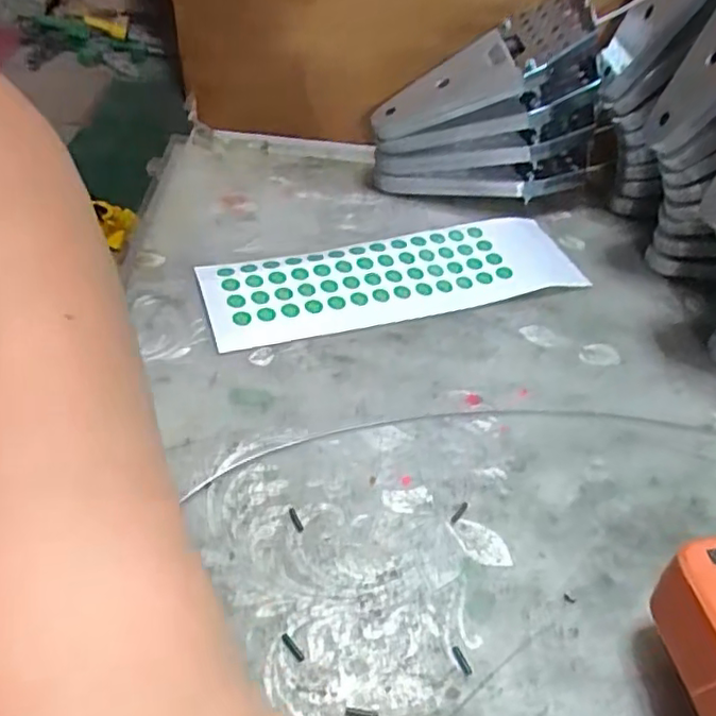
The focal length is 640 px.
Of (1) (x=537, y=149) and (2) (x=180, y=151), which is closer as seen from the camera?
(1) (x=537, y=149)

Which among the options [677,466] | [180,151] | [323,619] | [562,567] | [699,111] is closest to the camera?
[323,619]

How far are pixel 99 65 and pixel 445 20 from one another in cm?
239.6

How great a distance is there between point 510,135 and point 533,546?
0.850 ft

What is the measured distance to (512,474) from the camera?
0.933 ft

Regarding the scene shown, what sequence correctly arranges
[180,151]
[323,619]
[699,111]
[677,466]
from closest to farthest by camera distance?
1. [323,619]
2. [677,466]
3. [699,111]
4. [180,151]

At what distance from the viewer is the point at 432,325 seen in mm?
351

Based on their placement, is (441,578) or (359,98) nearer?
(441,578)

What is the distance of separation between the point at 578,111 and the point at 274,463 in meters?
0.288

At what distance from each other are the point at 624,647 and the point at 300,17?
0.392 meters

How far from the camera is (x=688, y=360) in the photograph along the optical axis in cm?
35.2

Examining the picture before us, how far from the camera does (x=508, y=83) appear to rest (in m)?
0.381

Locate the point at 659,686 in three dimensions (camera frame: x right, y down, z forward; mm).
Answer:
(106, 116, 227)

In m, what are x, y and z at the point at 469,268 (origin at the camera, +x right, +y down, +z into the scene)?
(0.066, -0.053, 0.382)

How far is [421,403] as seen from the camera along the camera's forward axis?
1.013 feet

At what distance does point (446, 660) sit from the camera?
0.227 meters

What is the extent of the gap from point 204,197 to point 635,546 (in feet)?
1.033

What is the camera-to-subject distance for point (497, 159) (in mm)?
413

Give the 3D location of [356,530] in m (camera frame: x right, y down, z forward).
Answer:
(-0.001, 0.069, 0.258)

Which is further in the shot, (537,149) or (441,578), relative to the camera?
(537,149)

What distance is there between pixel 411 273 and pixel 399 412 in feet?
0.336

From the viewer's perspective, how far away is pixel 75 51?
2399mm

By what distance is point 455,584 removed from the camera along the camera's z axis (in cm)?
24.7
